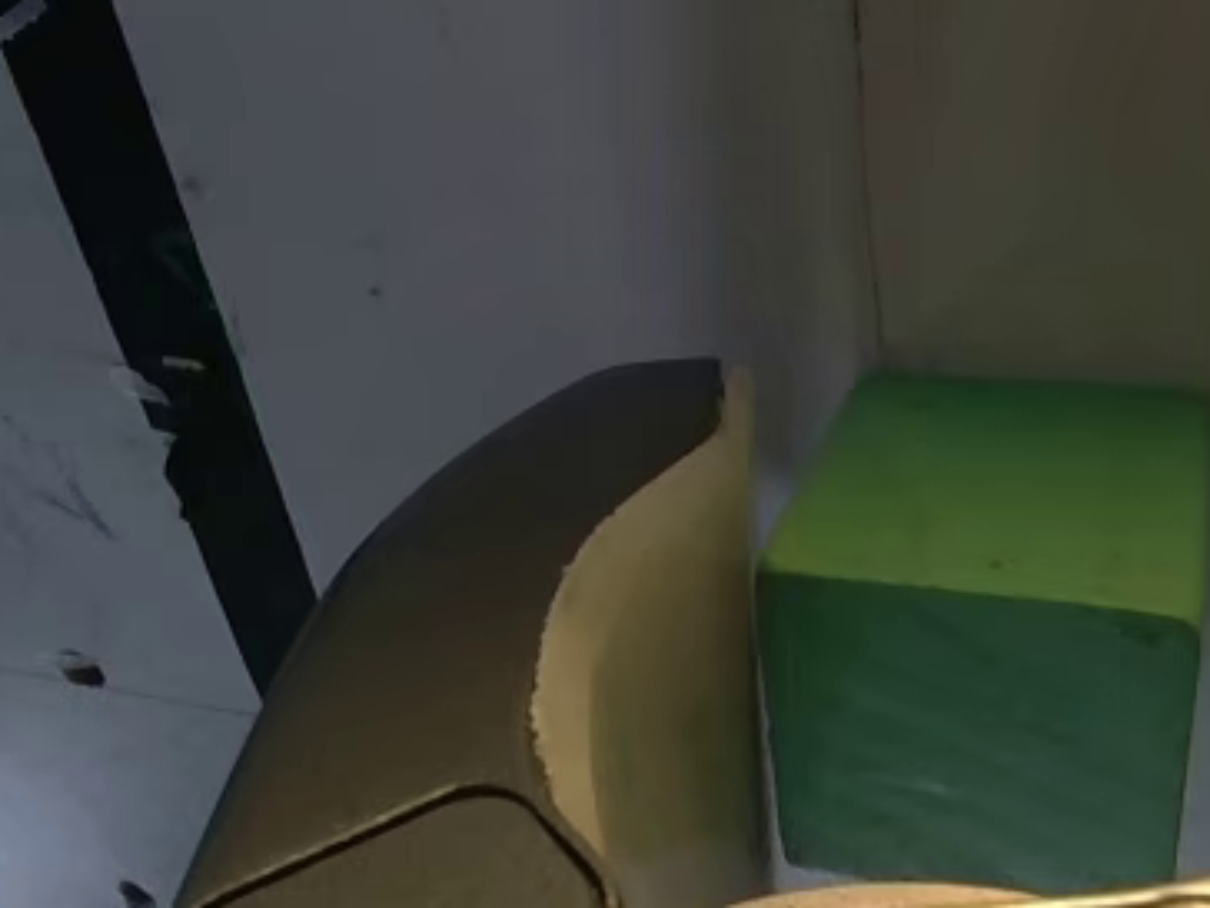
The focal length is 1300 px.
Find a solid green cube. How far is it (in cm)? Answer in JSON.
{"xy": [982, 593], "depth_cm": 11.2}
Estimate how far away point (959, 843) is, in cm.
12.7
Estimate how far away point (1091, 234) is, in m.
0.132
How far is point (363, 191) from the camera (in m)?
0.158
